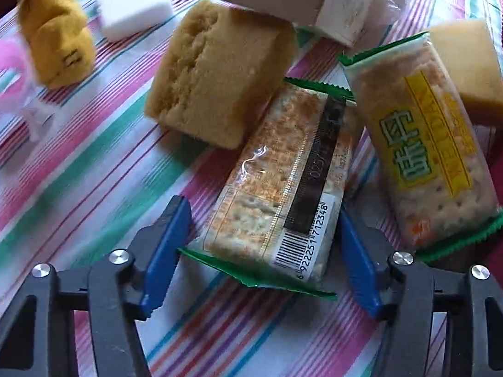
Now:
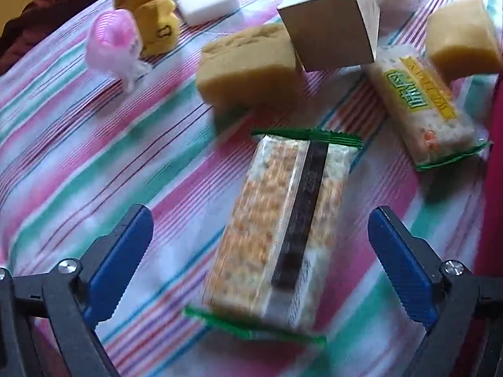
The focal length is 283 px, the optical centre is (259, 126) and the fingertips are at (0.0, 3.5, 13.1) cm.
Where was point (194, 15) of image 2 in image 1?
[115, 28]
